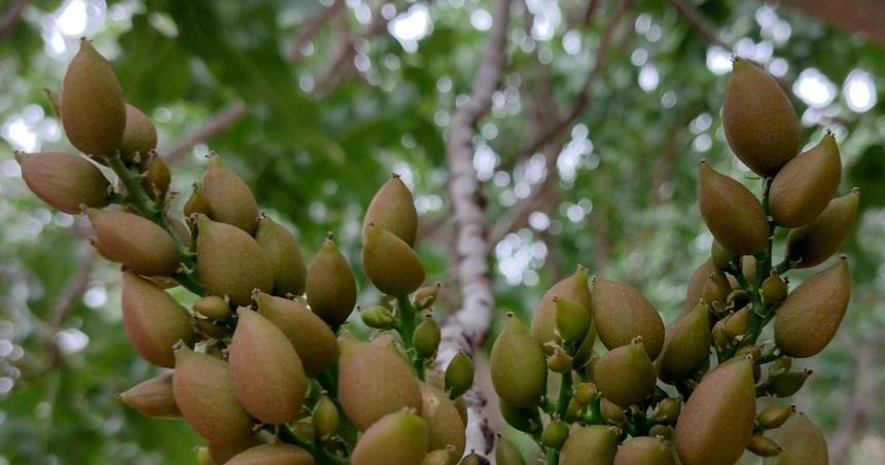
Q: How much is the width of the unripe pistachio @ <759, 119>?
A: 1 centimeter
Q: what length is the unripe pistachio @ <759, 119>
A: 2 centimeters
